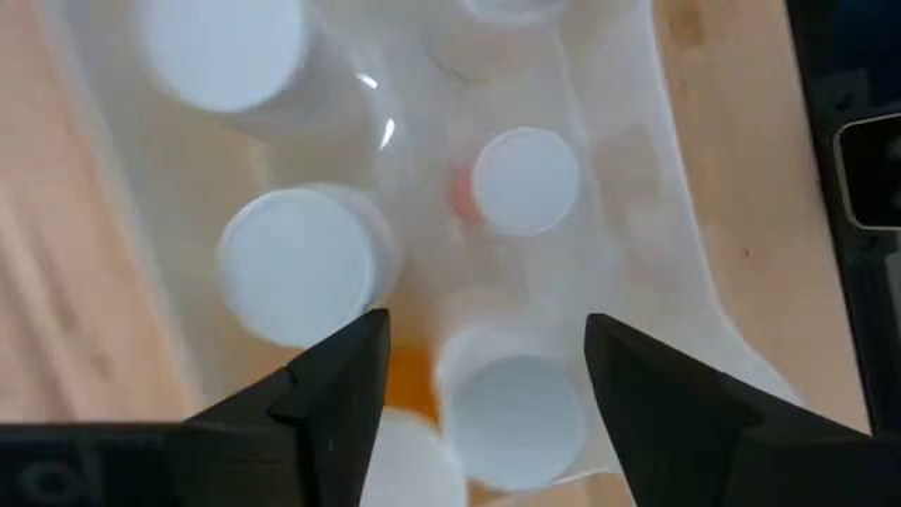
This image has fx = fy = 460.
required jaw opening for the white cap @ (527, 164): 0.03 m.
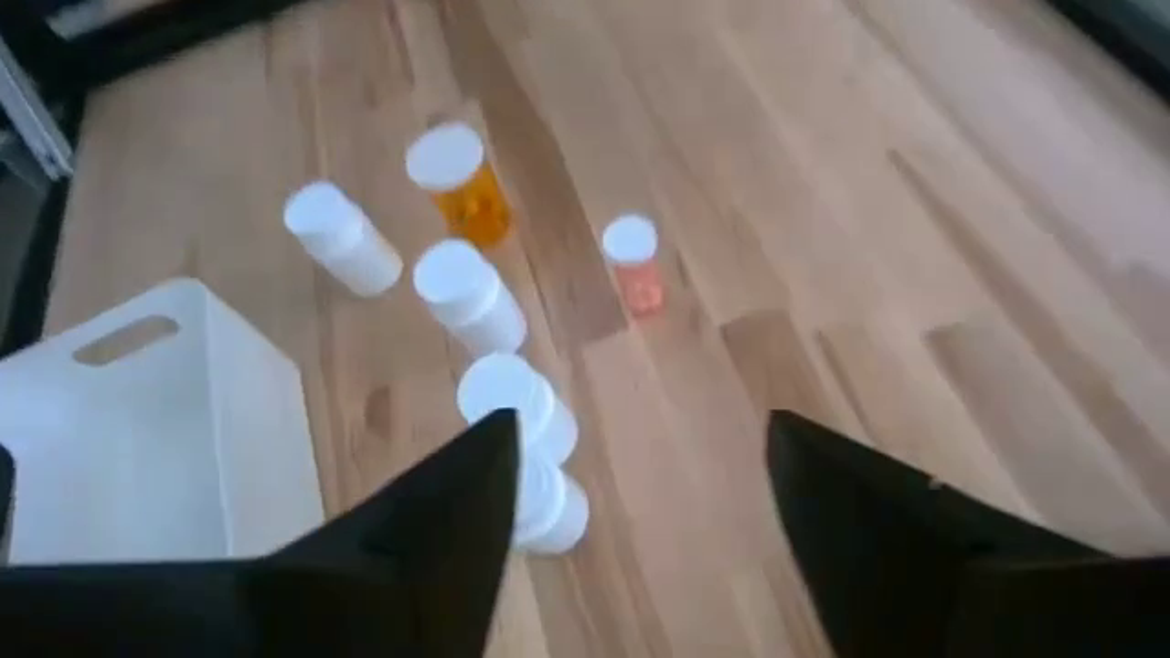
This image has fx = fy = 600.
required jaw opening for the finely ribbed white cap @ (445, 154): 0.04 m.
